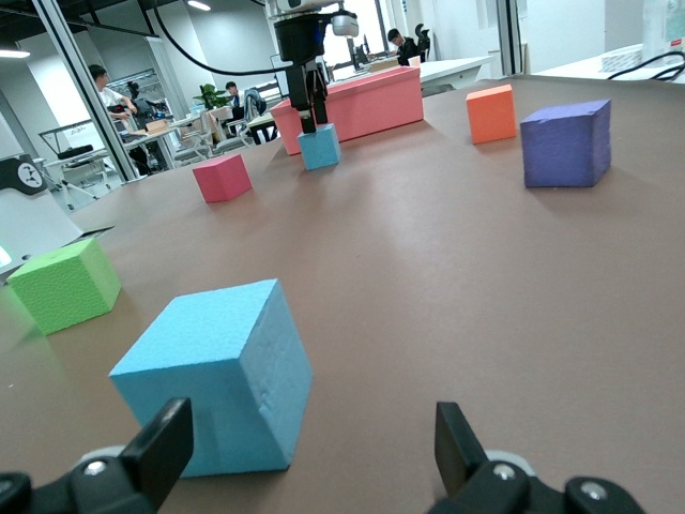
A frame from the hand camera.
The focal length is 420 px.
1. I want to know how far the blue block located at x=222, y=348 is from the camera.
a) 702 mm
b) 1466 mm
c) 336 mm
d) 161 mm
d
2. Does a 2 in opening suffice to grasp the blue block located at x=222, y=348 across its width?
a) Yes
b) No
b
